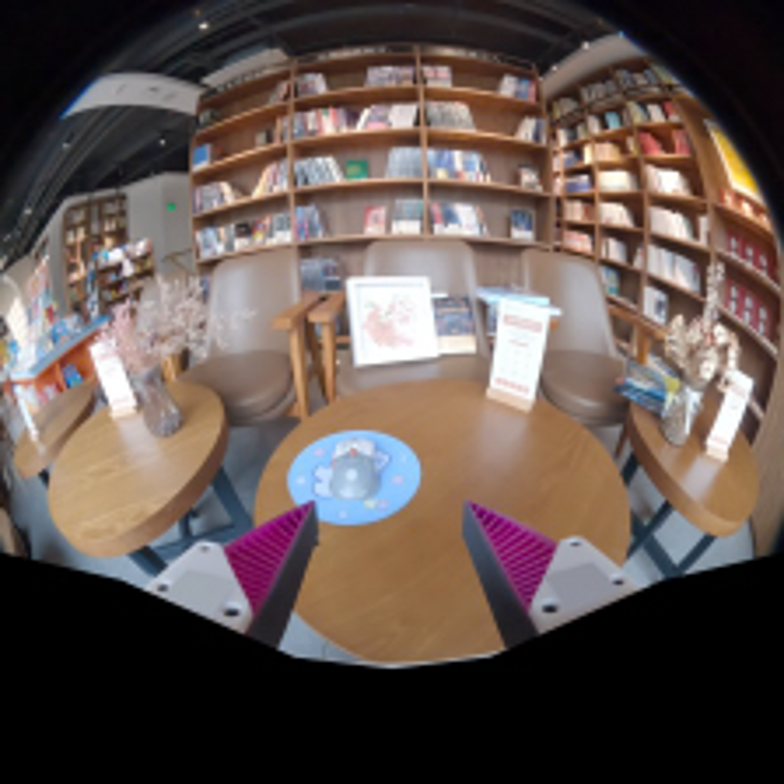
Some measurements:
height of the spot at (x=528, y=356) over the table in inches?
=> Its height is 4.3 inches.
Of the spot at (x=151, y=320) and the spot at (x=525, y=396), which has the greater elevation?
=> The spot at (x=151, y=320) is higher.
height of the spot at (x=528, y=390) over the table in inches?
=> It's 1.5 inches up.
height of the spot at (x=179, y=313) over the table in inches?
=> It's 9.5 inches up.
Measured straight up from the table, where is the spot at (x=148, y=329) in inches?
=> Its height is 9.1 inches.
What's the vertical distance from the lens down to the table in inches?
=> The camera is at 13.4 inches.
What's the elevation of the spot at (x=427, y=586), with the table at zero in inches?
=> Its height is 0.0 inches.
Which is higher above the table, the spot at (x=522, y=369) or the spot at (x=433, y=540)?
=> The spot at (x=522, y=369) is higher.
